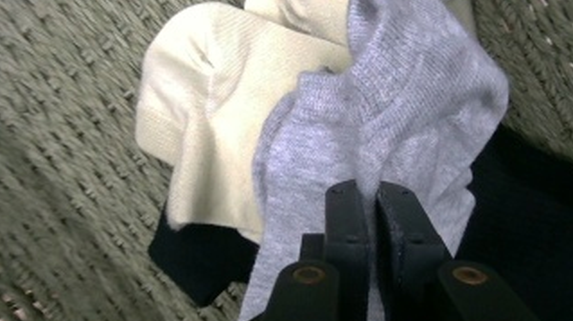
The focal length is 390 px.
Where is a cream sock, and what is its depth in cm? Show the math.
Pixel: (227, 60)
Opposite edges: (167, 216), (267, 19)
Size in the image = sqrt((267 - 167)^2 + (216 - 19)^2) = 221 px
Real size: about 8.2 cm
Distance from the camera = focal length * real size / size in the image = 390 * 8.2 / 221 = 14.5 cm
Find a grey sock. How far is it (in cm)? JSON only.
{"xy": [394, 121], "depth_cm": 10.8}
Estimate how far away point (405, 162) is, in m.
0.117
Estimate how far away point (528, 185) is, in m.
0.157
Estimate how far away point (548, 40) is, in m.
0.152
